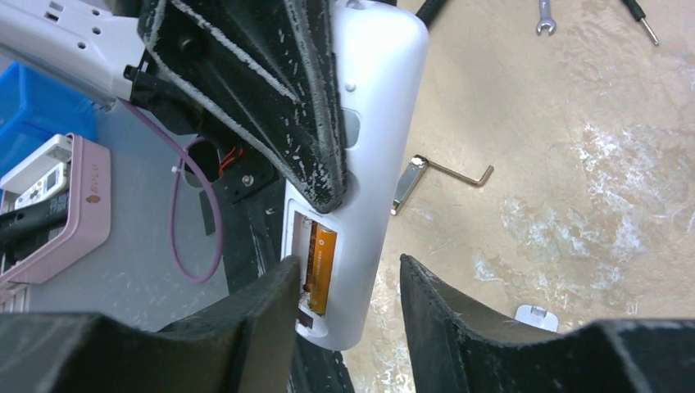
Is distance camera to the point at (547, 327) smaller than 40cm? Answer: Yes
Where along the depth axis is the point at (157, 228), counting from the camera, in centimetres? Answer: Roughly 47.6cm from the viewpoint.
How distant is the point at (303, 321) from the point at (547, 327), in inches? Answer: It comes to 7.3in.
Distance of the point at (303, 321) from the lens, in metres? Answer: Around 0.159m.
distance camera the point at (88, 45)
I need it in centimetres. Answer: It's roughly 30.4cm from the lens.
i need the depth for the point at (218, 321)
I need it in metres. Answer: 0.075m from the camera.
